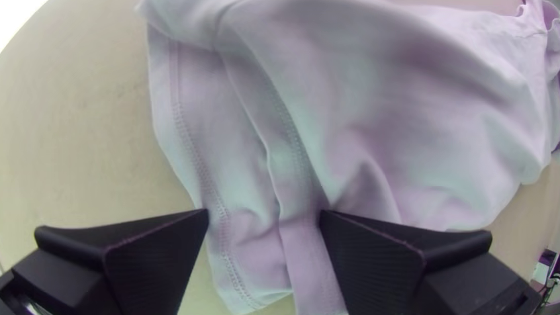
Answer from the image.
The real-world distance between pixel (203, 87) and pixel (124, 232) is approximately 3 in.
The real-world distance between pixel (427, 223) and pixel (286, 229) is approximately 4 in.
The real-world distance between pixel (286, 243) and pixel (432, 205) is approximately 4 in.
Relative to pixel (124, 232), pixel (286, 243) is further back by 2 in.
The photo places pixel (203, 87) at a depth of 4 in.
The camera depth at pixel (286, 229) is 4 in.
In this image, the depth of pixel (427, 223) is roughly 5 in.
